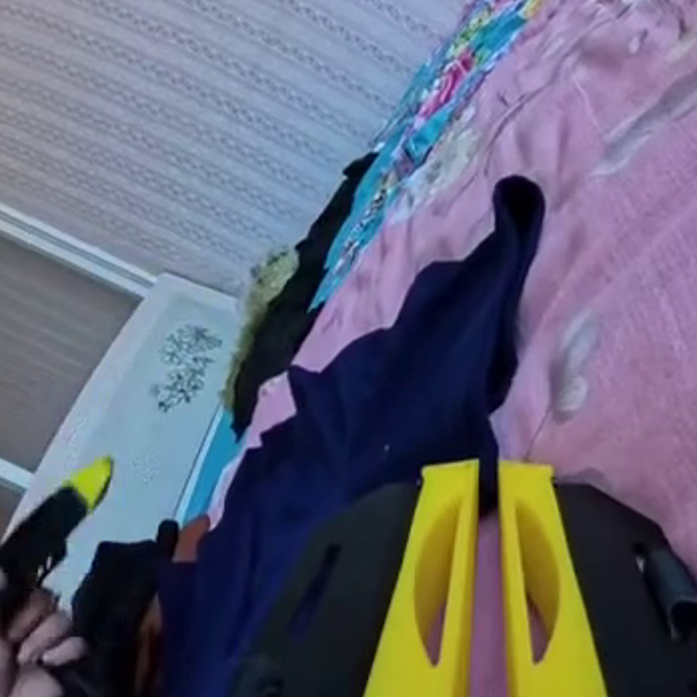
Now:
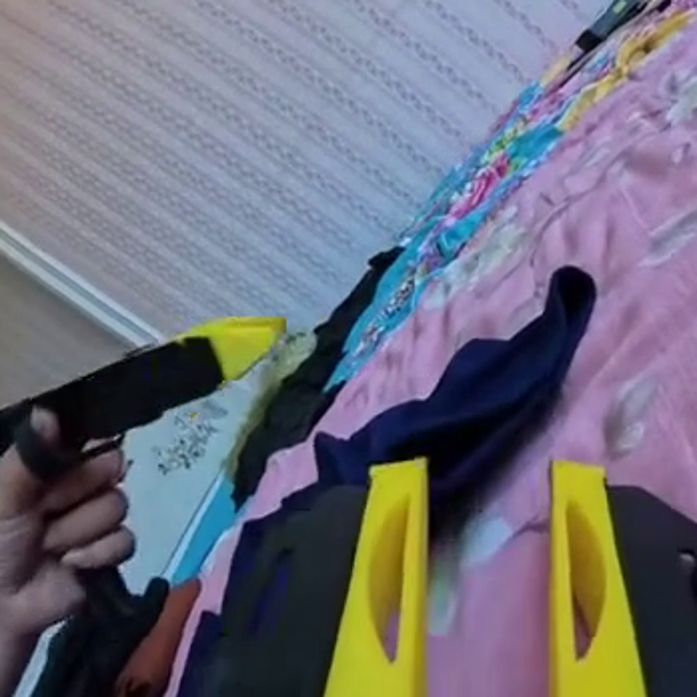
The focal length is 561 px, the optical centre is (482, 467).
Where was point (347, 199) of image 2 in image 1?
[315, 109]
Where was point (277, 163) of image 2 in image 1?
[238, 82]
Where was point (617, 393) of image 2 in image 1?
[562, 336]
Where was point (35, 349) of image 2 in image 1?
[19, 306]
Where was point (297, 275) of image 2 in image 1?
[274, 192]
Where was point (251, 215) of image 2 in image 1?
[218, 138]
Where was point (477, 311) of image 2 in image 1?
[435, 229]
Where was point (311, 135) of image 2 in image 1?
[270, 48]
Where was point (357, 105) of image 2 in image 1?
[314, 11]
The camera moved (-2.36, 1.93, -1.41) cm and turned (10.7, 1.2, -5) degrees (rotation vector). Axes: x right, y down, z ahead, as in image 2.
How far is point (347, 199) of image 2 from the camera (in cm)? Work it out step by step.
In image 1: (315, 109)
Lens distortion: too large to triangulate
Estimated depth ≈ 172.3 cm
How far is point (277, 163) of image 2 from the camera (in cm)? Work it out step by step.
In image 1: (238, 82)
Lens distortion: too large to triangulate
Estimated depth ≈ 163.4 cm
